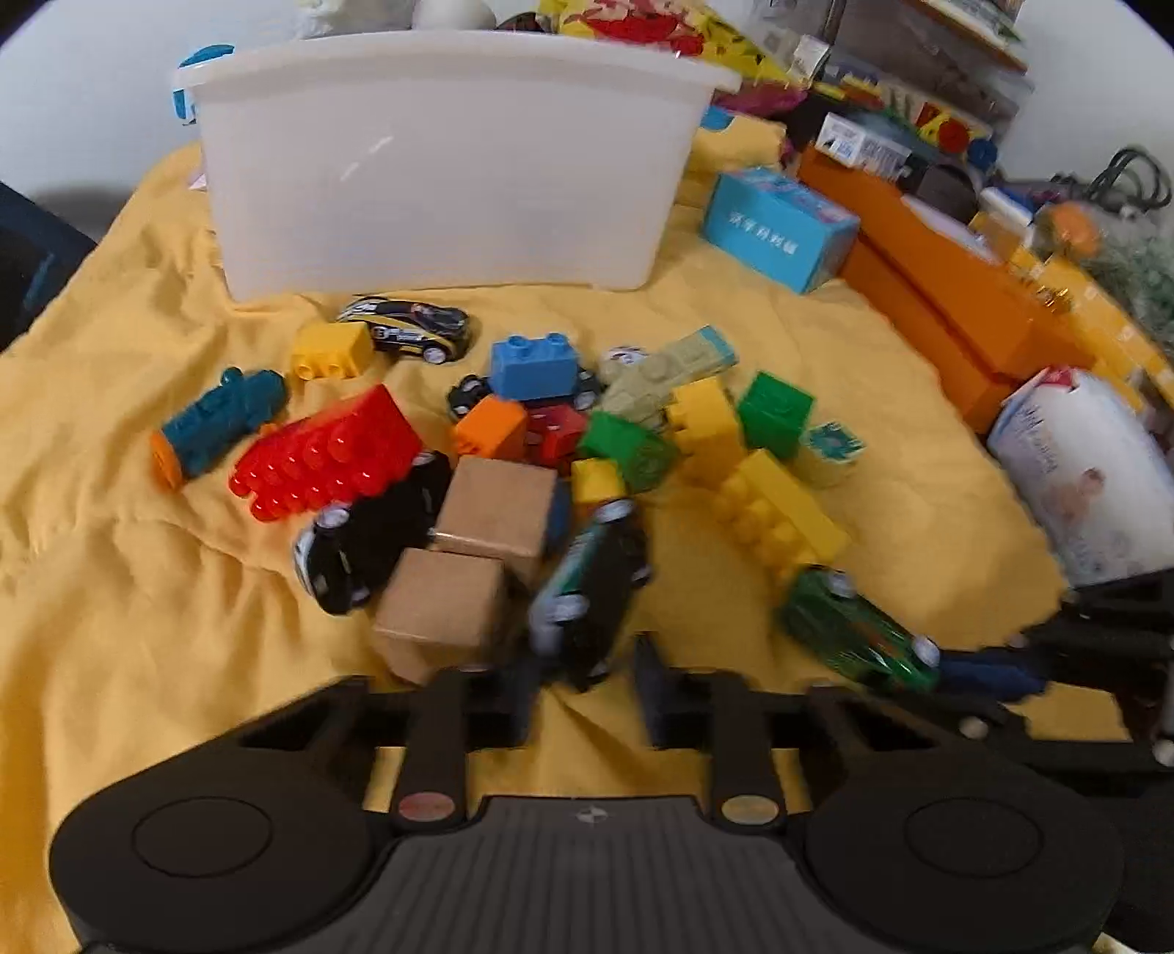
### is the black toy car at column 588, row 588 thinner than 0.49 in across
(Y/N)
N.

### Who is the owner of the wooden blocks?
The photo cannot show that.

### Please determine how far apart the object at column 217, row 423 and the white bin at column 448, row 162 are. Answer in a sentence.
It's about 6.0 in.

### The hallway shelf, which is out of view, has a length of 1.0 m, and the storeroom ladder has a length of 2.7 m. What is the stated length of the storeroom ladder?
2.7 m.

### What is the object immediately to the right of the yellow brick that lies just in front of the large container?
A black and yellow toy car.

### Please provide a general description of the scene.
Colourful building bricks, toy cars and plain wooden blocks are scattered over a yellow cloth. A large pale plastic container stands behind them, with boxes and assorted items in the background. A dark gripper is visible in the foreground.

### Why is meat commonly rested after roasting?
Resting allows the juices to redistribute, so that less liquid is lost when the meat is carved.

